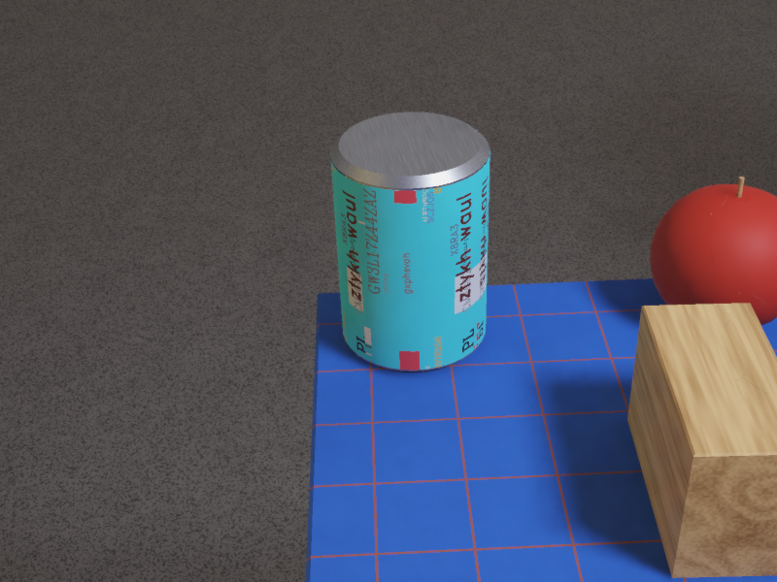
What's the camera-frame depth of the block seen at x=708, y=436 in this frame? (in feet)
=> 1.3 ft
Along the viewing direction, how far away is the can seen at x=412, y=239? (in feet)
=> 1.6 ft
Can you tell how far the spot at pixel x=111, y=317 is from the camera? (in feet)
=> 7.0 ft
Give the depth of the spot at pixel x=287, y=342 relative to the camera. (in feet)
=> 6.7 ft
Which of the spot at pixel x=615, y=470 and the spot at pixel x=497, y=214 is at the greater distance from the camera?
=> The spot at pixel x=497, y=214
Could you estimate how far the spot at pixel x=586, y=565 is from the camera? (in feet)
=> 1.4 ft
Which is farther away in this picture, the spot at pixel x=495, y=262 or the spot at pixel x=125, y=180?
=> The spot at pixel x=125, y=180
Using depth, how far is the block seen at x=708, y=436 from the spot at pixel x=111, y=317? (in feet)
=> 6.1 ft
